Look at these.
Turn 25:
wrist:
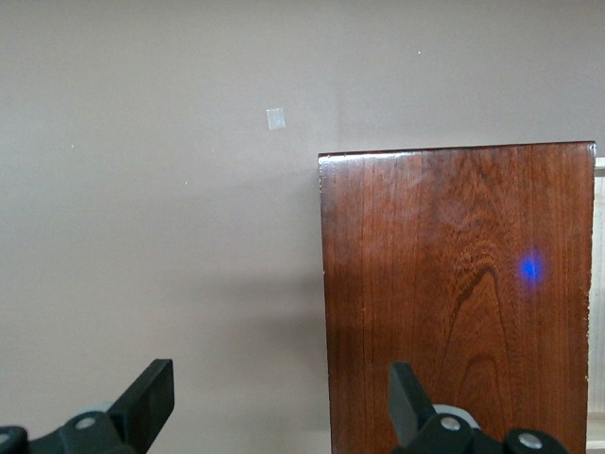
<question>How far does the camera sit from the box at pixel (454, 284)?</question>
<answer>Around 346 millimetres</answer>
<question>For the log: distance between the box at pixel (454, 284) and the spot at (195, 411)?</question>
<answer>Around 474 millimetres</answer>
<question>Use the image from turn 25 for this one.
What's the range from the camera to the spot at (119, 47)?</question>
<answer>Around 533 millimetres</answer>
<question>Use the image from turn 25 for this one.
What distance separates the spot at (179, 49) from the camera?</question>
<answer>Around 531 millimetres</answer>
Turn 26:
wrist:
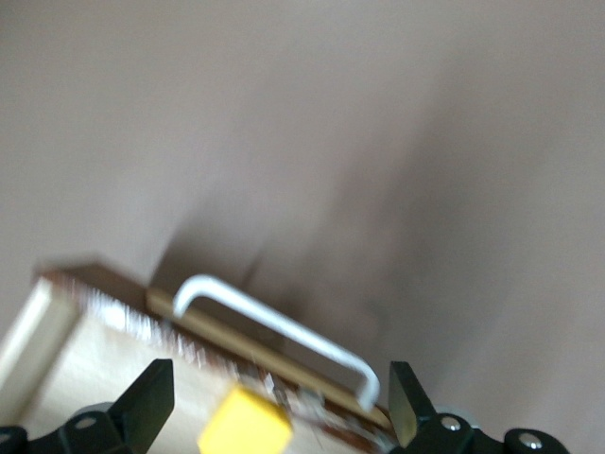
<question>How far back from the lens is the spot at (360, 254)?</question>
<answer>Around 424 millimetres</answer>
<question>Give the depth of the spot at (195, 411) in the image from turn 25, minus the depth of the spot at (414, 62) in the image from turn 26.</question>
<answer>177 millimetres</answer>
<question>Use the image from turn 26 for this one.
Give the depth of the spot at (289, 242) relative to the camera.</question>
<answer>Around 418 millimetres</answer>
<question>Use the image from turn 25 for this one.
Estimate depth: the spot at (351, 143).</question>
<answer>Around 540 millimetres</answer>
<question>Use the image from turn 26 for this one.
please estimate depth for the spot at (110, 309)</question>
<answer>Around 217 millimetres</answer>
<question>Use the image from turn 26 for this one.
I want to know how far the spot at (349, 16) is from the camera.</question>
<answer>Around 411 millimetres</answer>
